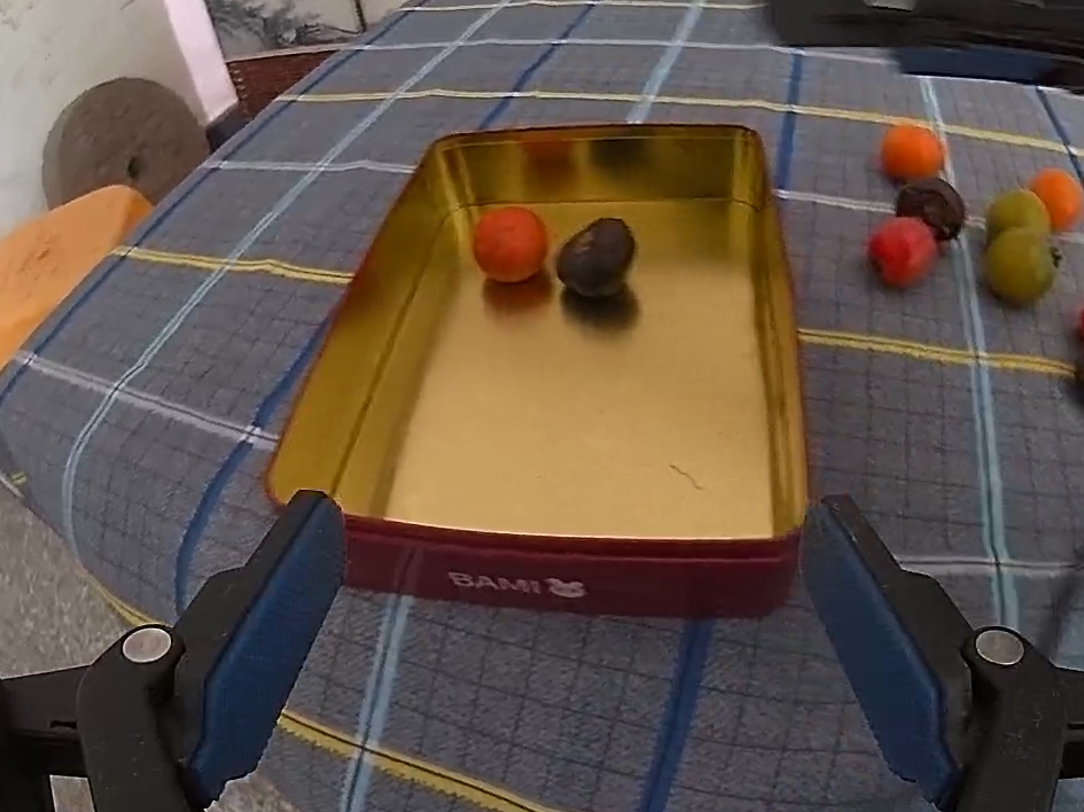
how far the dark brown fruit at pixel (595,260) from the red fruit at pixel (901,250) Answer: 144 mm
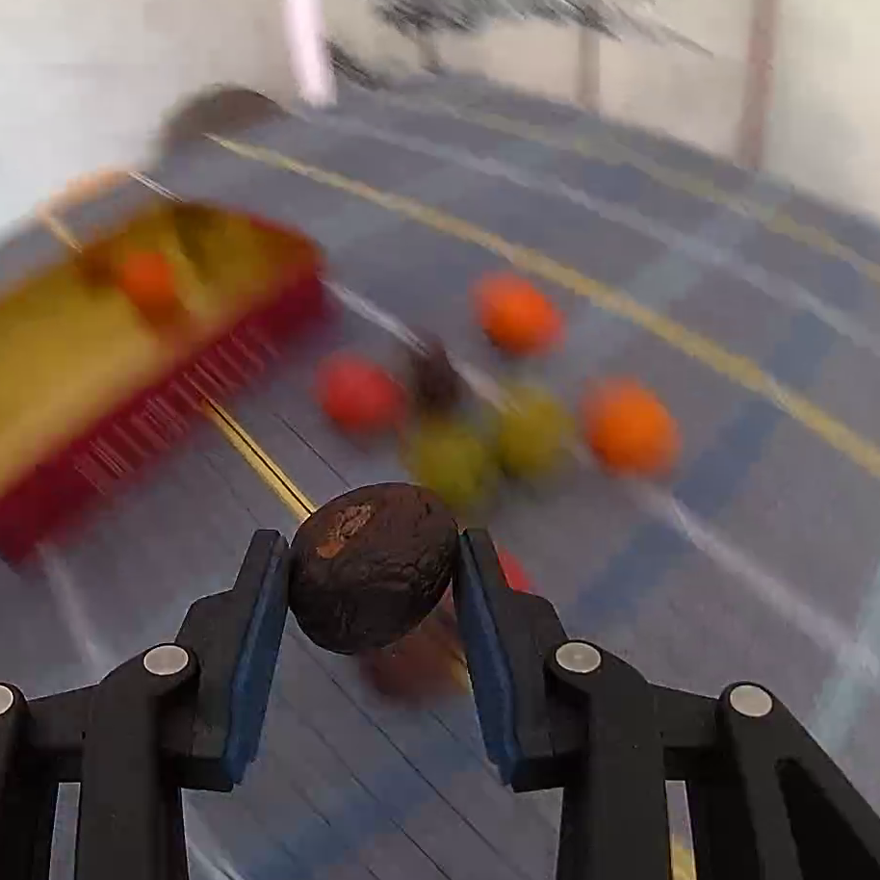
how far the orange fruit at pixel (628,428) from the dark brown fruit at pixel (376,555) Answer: 166 mm
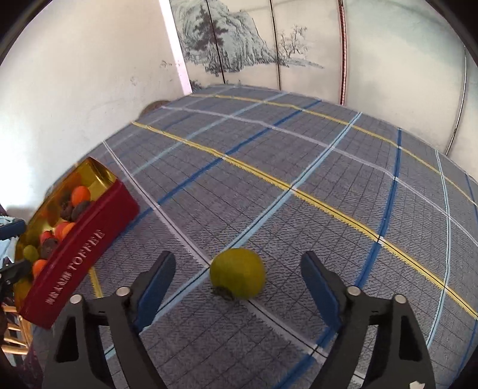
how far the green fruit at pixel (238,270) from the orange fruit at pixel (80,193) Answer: 266 mm
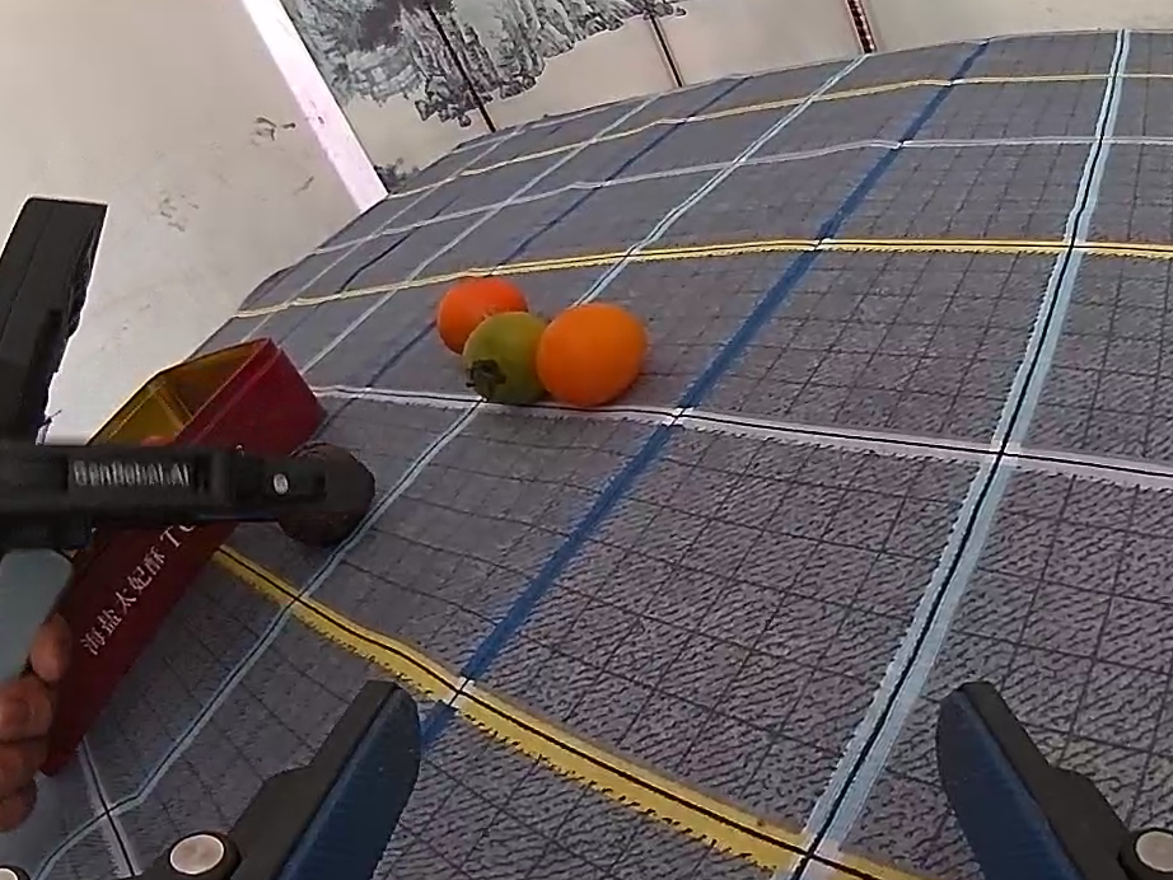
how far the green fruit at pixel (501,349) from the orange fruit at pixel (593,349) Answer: 40 mm
